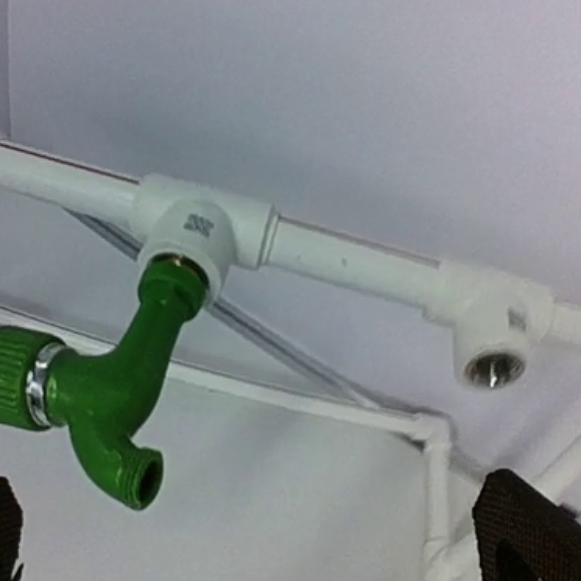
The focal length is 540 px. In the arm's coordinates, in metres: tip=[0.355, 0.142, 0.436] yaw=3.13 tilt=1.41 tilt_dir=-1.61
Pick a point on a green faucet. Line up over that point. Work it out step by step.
Green faucet: pixel (97, 385)
Where the gripper would land: below the image
Gap right in the image ~ -0.043 m
Gap up in the image ~ 0.064 m
Image right, in the arm's axes = (cos(yaw), sin(yaw)) = (cos(3.13), sin(3.13)) = (-1.000, 0.012)
Image up, in the arm's axes = (-sin(yaw), cos(yaw)) = (-0.012, -1.000)
Move = gap right * image right + gap up * image up = -0.043 * (-1.000, 0.012) + 0.064 * (-0.012, -1.000) = (0.042, -0.065) m
Goal = tip + move = (0.355, 0.142) + (0.042, -0.065) = (0.397, 0.077) m
Length of the move = sqrt(0.042**2 + (-0.065)**2) = 0.077 m
Already lined up (within 0.02 m)? 0.077 >= 0.02, so no
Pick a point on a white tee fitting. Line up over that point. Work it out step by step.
White tee fitting: pixel (206, 229)
Where the gripper would land: below the image
Gap right in the image ~ -0.013 m
Gap up in the image ~ 0.140 m
Image right, in the arm's axes = (cos(yaw), sin(yaw)) = (cos(3.13), sin(3.13)) = (-1.000, 0.012)
Image up, in the arm's axes = (-sin(yaw), cos(yaw)) = (-0.012, -1.000)
Move = gap right * image right + gap up * image up = -0.013 * (-1.000, 0.012) + 0.140 * (-0.012, -1.000) = (0.011, -0.140) m
Goal = tip + move = (0.355, 0.142) + (0.011, -0.140) = (0.366, 0.002) m
Length of the move = sqrt(0.011**2 + (-0.140)**2) = 0.140 m
Already lined up (within 0.02 m)? 0.140 >= 0.02, so no
